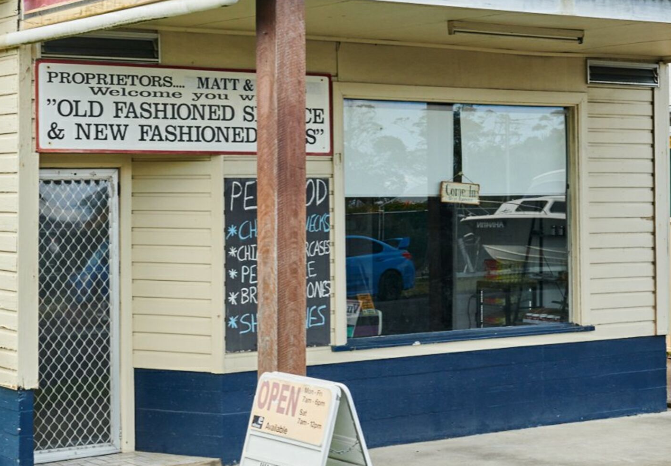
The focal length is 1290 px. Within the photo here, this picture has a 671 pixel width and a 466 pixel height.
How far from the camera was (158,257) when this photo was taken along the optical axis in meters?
9.42

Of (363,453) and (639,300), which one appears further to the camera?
(639,300)

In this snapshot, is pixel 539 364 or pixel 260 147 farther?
pixel 539 364

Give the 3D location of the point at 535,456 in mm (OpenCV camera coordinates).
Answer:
(1487, 1663, 9809)

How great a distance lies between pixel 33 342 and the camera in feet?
27.7

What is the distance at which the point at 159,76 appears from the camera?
8.98 m

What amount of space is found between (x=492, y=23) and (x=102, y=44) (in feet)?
9.18

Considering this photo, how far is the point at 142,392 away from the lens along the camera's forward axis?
9.48 m

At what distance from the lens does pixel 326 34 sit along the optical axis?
963 cm

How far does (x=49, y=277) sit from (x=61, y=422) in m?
1.06

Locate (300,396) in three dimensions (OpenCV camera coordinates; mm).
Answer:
(-170, 783, 6226)

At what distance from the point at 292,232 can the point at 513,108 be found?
189 inches

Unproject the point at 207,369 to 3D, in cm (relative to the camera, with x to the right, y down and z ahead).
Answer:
(-92, 98, 926)

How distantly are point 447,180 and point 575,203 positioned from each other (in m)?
1.41

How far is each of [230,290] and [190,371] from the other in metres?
0.66

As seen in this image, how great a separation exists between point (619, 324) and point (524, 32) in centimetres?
305

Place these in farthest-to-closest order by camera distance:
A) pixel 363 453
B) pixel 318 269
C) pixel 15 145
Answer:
pixel 318 269 > pixel 15 145 > pixel 363 453

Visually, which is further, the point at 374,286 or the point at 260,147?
the point at 374,286

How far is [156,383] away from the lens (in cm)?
944

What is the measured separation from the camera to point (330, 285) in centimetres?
992

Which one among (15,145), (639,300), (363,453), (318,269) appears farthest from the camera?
(639,300)

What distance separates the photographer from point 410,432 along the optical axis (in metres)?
10.2

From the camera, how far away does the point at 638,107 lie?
38.9 feet
